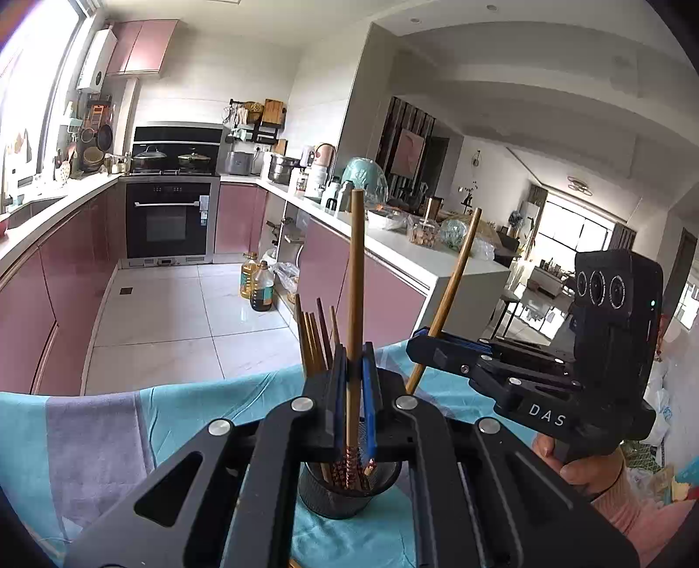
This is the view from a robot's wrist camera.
Operator: In three-dimensional space, how far apart are point (202, 143) and point (155, 254)? In metres, please. Return JSON.
Robot: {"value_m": 1.01}
Operator: From where this photo was taken, how far away is point (229, 426)? In metres, please. Return JSON.
Robot: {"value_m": 0.06}
Operator: Depth-wise, point (155, 254) or point (523, 286): which comes first? Return JSON.
Robot: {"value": "point (155, 254)"}
Operator: Which sits further from the lens, point (547, 381) or point (248, 224)? Return JSON.
Robot: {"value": "point (248, 224)"}
